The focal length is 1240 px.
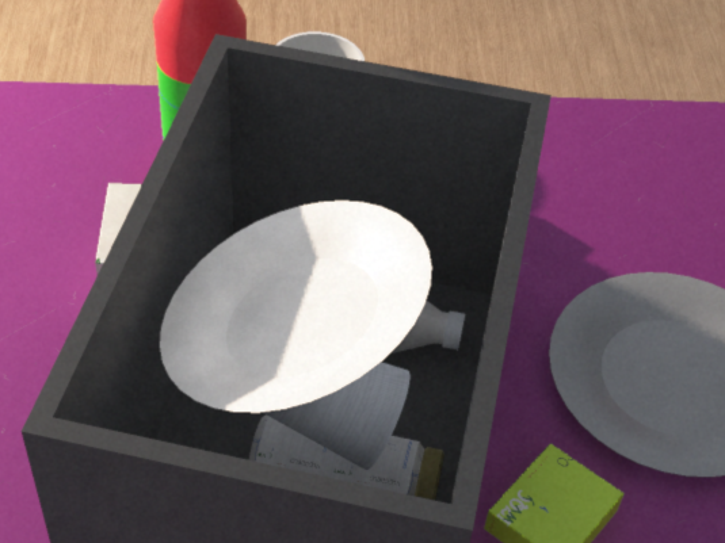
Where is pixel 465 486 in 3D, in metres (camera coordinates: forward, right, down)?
(0.696, 0.058, 0.121)

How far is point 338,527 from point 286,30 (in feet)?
6.496

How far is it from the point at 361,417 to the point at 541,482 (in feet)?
0.583

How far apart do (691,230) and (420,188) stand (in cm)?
29.7

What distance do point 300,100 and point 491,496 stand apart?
0.339m

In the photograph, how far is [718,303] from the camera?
107.7 centimetres

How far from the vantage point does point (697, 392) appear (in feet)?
3.356

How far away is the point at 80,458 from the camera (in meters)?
0.712

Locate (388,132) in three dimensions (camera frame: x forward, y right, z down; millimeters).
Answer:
(972, 20, -109)

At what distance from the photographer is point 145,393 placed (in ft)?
2.977

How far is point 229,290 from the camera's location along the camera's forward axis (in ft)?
2.834

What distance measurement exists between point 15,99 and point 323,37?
31.1 centimetres

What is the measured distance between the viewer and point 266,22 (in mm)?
2587

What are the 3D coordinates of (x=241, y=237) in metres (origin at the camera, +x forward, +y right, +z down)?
(0.885, -0.086, -0.024)

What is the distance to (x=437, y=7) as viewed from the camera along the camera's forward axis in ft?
8.710

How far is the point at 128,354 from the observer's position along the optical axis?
841mm

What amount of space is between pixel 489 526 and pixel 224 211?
342 mm

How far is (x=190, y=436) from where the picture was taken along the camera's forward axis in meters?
0.967
